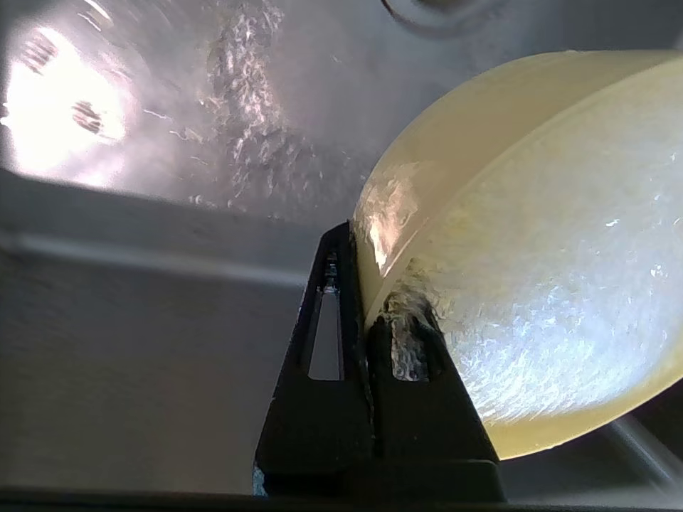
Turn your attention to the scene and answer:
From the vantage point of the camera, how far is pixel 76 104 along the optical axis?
0.256 m

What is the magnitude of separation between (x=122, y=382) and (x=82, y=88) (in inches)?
6.61

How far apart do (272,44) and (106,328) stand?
0.200 m

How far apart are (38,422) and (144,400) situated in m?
0.050

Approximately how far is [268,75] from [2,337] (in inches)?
8.47

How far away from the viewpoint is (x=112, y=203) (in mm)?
292

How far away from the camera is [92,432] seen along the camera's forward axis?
212 millimetres

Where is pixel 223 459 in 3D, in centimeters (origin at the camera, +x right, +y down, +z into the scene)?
(-6.1, 10.5, 23.2)

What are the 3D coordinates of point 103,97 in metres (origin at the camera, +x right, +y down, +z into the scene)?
(-0.139, -0.092, 0.260)

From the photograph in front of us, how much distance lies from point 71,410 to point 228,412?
81mm

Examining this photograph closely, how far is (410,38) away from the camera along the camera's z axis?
0.311 meters

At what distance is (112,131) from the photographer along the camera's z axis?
0.270m

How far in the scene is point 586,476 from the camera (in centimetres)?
32.9

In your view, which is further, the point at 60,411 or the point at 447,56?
the point at 447,56

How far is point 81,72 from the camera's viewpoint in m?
0.249

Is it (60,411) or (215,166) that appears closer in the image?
(60,411)

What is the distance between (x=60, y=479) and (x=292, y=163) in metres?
0.231

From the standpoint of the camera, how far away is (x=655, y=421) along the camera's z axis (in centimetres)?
37.9

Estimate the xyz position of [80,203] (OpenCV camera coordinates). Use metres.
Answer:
(-0.167, -0.034, 0.283)

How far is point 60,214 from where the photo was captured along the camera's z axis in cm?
28.2

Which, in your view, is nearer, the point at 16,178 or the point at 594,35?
the point at 16,178
